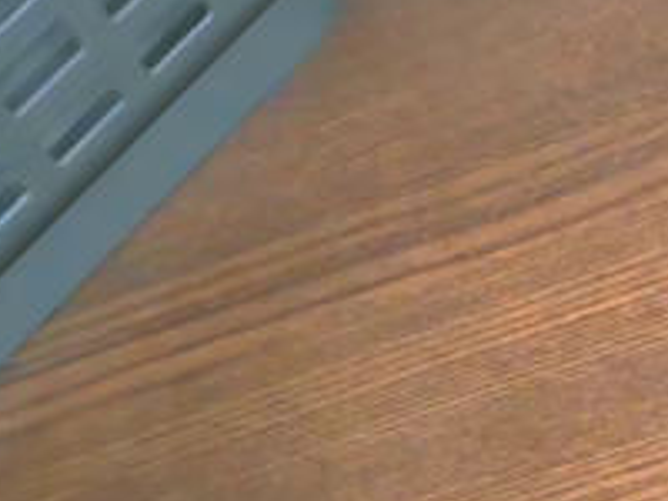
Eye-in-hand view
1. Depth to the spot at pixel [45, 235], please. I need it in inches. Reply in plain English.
Its depth is about 12.3 inches.
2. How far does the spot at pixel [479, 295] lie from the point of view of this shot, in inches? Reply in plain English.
10.8 inches from the camera.
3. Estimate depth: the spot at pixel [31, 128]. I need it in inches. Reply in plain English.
The spot at pixel [31, 128] sits about 11.4 inches away.
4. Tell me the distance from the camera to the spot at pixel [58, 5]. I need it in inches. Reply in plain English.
Approximately 10.9 inches.
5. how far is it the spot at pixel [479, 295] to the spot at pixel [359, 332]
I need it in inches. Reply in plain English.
About 1.3 inches apart.
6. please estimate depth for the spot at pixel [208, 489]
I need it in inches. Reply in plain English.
Depth: 10.8 inches.
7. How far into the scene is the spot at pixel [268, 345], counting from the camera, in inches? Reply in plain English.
Looks like 11.5 inches.
